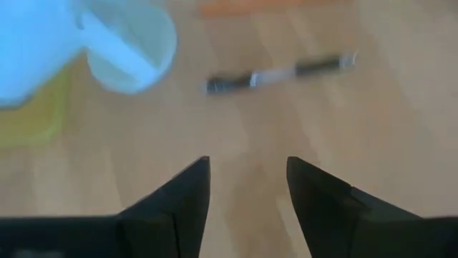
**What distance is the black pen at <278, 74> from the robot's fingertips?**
0.14 metres

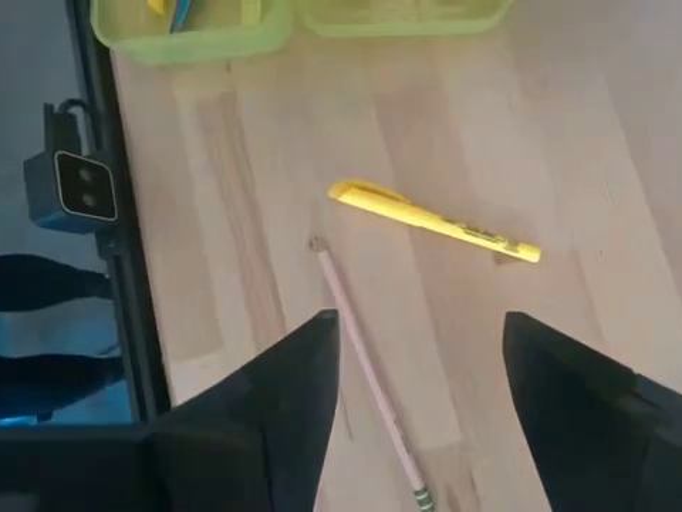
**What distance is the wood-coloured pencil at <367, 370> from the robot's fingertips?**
0.18 metres

